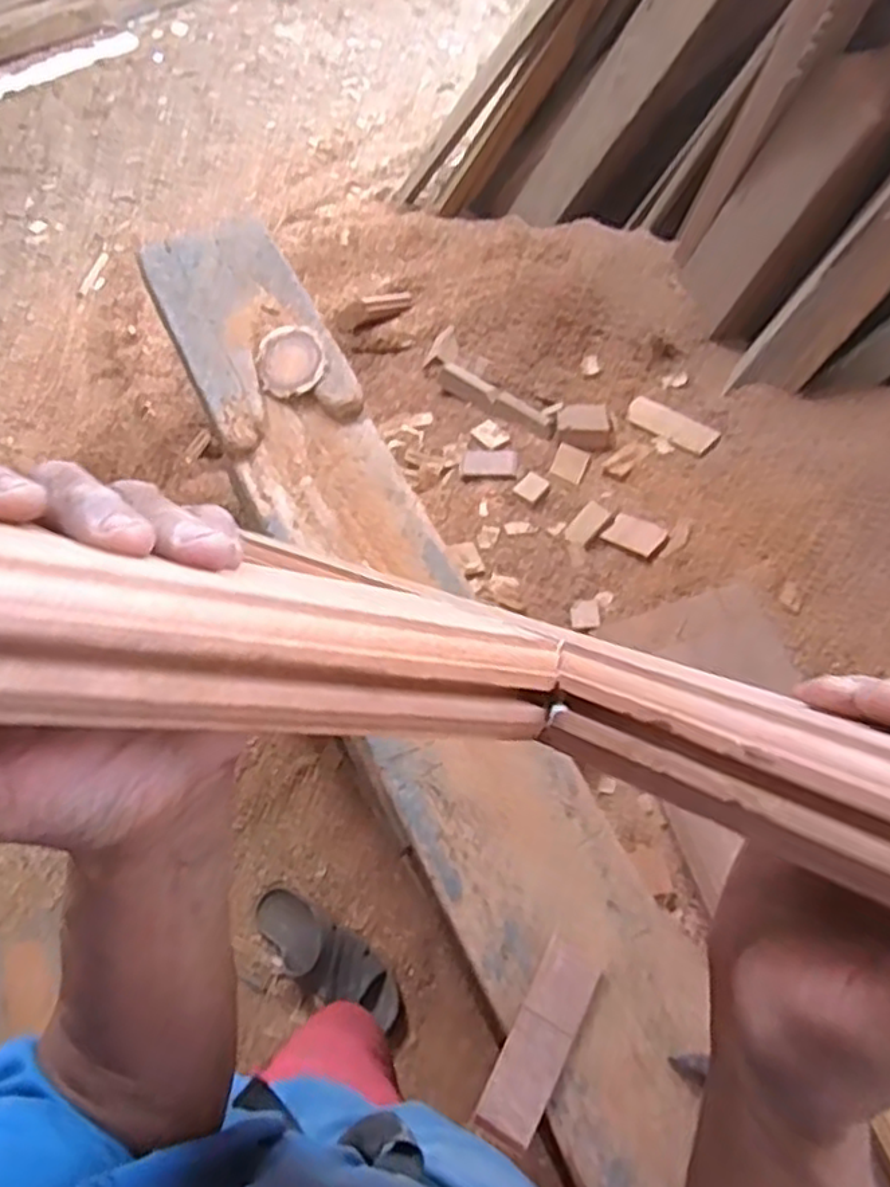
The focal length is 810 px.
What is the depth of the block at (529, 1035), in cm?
67.7
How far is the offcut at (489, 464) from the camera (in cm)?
118.9
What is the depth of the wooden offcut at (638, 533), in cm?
107.3
